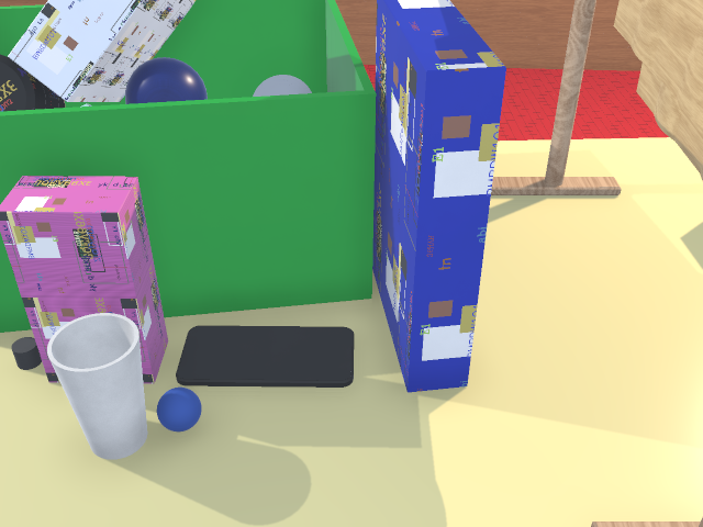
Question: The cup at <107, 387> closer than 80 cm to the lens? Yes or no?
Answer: yes

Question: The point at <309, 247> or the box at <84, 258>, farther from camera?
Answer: point at <309, 247>

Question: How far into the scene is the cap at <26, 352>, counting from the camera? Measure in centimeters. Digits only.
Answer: 67.1

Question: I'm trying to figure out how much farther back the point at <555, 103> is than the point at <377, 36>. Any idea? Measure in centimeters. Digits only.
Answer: 207.3

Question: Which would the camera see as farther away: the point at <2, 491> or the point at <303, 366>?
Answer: point at <303, 366>

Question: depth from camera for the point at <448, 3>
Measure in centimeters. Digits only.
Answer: 60.6

